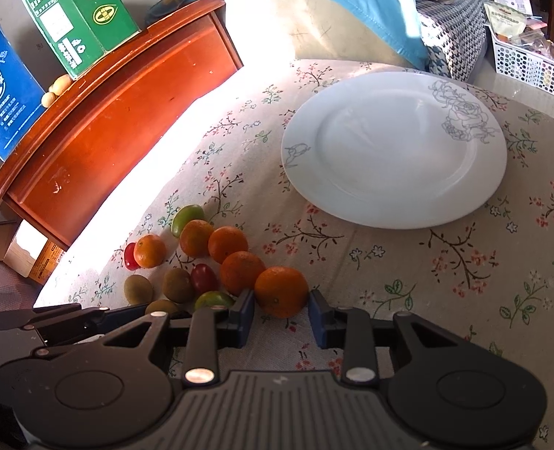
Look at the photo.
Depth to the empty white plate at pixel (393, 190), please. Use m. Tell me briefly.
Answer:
The distance from the camera to the empty white plate at pixel (393, 190) is 0.187 meters.
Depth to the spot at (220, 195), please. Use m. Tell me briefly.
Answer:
The distance from the camera to the spot at (220, 195) is 0.259 meters.
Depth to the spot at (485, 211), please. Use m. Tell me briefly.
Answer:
The distance from the camera to the spot at (485, 211) is 0.156 meters.
